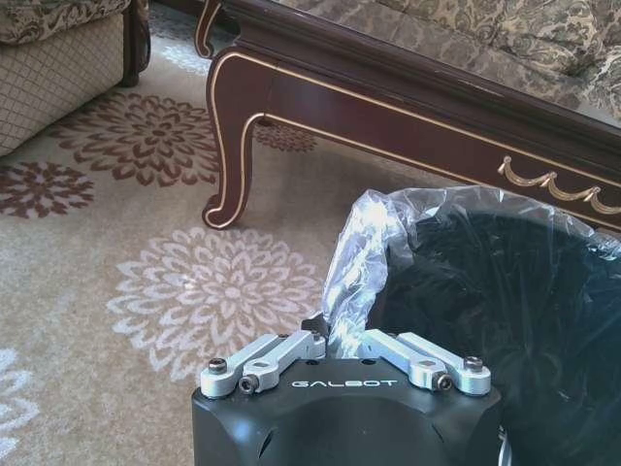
> Give the depth of the table leg near (234,146) relative to the camera.
79 cm
> Range to the point at (151,29)?
191 cm
> Which has more distance from the camera: the point at (164,37) or the point at (305,199)?
the point at (164,37)
> How much is the distance from the point at (355,179) to the table leg near (234,146)?
64 cm
> please estimate depth for the point at (355,179)
135 cm
> which one is more distant the point at (265,197) or the point at (115,95)
the point at (115,95)
